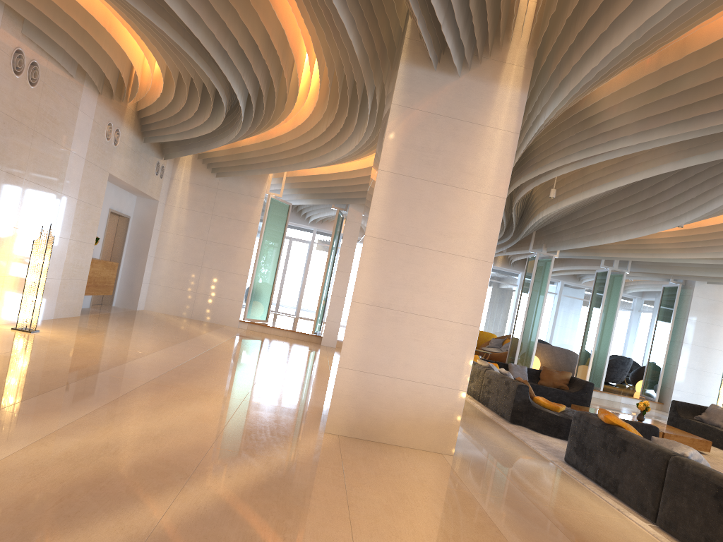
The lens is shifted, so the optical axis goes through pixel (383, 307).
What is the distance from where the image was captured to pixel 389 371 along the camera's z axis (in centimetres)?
587

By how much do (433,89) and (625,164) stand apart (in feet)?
11.8

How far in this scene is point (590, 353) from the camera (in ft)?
54.3

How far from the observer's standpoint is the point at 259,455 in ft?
15.2

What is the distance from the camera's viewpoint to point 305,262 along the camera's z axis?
22.9 metres

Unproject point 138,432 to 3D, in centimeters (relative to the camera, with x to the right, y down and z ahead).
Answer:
(-180, 92, 460)

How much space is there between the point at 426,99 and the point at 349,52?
37.1 inches

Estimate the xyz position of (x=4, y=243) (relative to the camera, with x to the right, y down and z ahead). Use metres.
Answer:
(-4.85, -0.81, 8.03)

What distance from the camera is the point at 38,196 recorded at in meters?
8.68

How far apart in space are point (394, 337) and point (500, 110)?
2.37 m

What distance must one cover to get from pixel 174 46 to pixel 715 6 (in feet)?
18.5

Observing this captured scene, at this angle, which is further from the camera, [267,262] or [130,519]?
[267,262]

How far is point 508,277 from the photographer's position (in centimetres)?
2368

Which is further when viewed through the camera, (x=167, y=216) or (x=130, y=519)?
(x=167, y=216)

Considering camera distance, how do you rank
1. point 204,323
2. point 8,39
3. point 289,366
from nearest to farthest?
1. point 8,39
2. point 289,366
3. point 204,323

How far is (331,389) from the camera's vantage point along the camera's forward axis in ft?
20.0

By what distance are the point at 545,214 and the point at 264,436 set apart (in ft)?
26.3

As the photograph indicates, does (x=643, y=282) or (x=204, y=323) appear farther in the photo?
(x=643, y=282)

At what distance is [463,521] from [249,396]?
343 cm

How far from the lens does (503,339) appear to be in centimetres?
1966

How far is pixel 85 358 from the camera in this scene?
7.10 metres

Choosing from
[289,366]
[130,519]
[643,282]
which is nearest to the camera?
[130,519]

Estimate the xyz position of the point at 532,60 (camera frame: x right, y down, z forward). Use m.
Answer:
(1.41, -2.34, 5.94)
